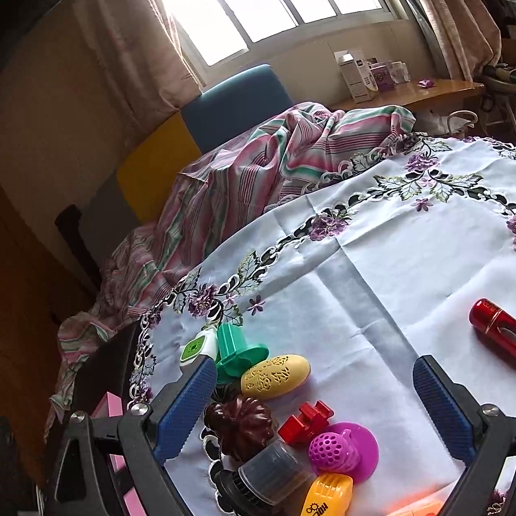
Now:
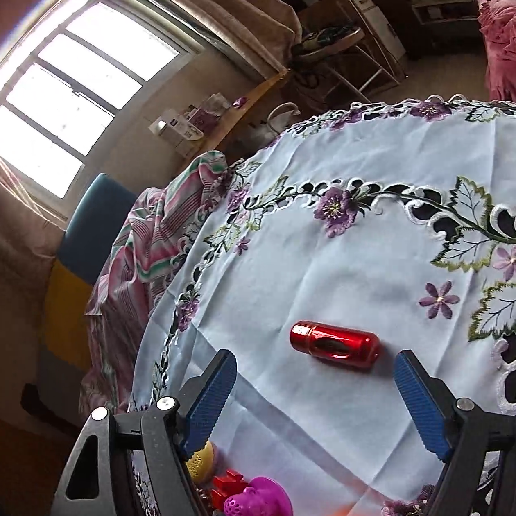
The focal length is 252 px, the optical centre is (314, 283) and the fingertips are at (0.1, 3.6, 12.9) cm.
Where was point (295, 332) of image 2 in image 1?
[479, 305]
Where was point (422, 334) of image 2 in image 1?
out of view
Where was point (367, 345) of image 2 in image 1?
out of view
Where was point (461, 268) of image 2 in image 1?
out of view
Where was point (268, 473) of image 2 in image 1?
[365, 422]
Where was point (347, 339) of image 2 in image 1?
out of view
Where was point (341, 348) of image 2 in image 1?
out of view
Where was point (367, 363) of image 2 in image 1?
out of view
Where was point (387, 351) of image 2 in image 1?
out of view
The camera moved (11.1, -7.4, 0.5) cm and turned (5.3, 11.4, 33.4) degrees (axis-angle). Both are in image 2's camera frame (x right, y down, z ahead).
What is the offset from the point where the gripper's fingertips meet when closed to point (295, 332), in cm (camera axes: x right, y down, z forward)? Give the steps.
Match in image 1: (479, 305)
Lens distortion: too large to triangulate
Depth by eye ≈ 19.8 cm
Right of the camera = (x - centre x) * depth / focal length = (295 - 314) * 19.8 / 252 = -1.5 cm
Down from the camera = (y - centre y) * depth / focal length = (332 - 283) * 19.8 / 252 = 3.9 cm
From the fingertips = (right, down, depth) - fingertips = (-1.5, 3.9, 19.8) - (0.1, 3.6, 12.9) = (-1.6, 0.3, 6.9) cm
Would the fingertips close on that exact spot? no
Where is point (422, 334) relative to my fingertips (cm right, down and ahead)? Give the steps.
Match in image 1: out of view, so can't triangulate
Depth by eye ≈ 15.8 cm
Right of the camera ≈ 7.4 cm
Down from the camera ≈ 3.5 cm
From the fingertips = (right, down, depth) - fingertips = (7.4, 3.5, 15.8) - (0.1, 3.6, 12.9) = (7.3, -0.1, 2.9) cm
Would the fingertips close on that exact spot? no
